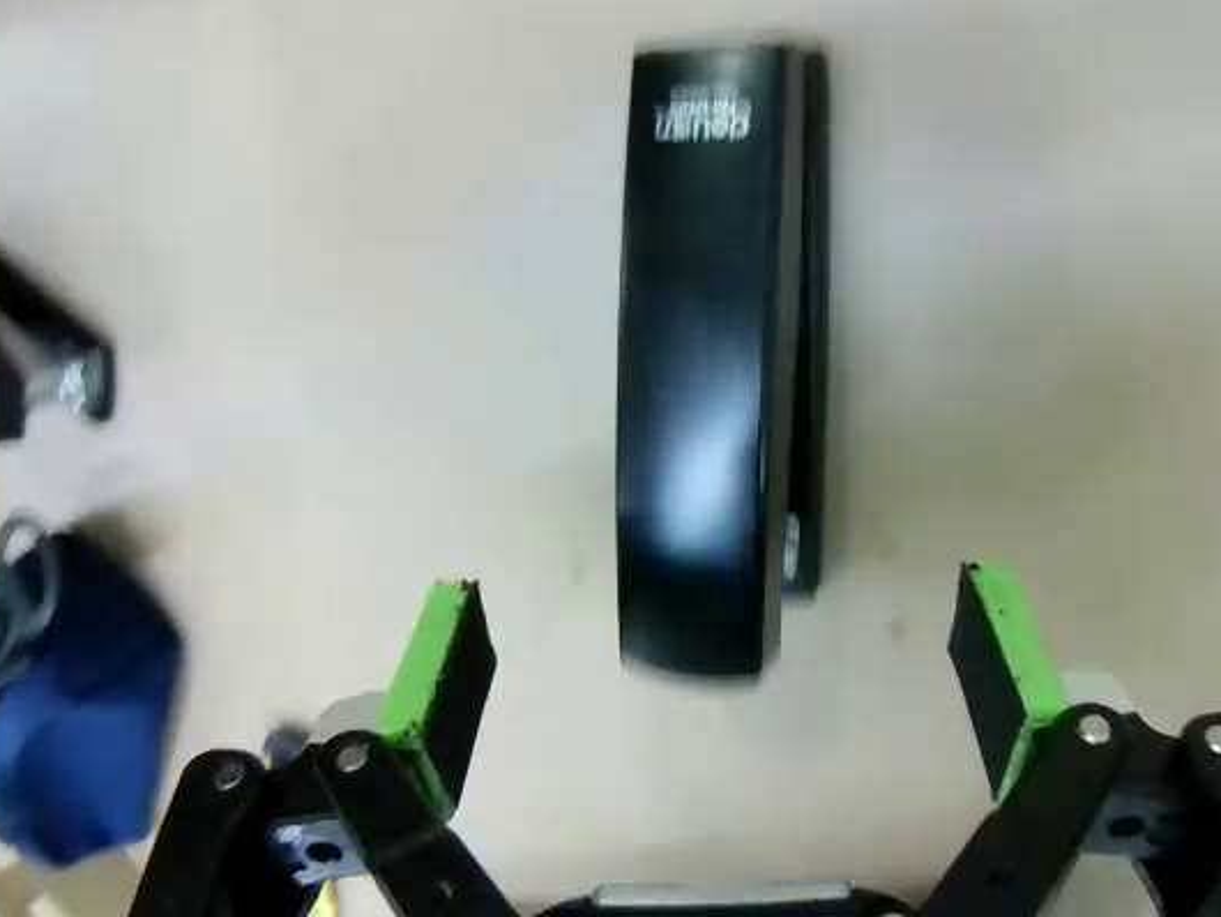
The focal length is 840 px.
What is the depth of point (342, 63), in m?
0.194
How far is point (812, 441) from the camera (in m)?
0.177
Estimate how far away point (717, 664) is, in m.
0.147
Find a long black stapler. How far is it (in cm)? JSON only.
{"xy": [715, 353], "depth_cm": 13.7}
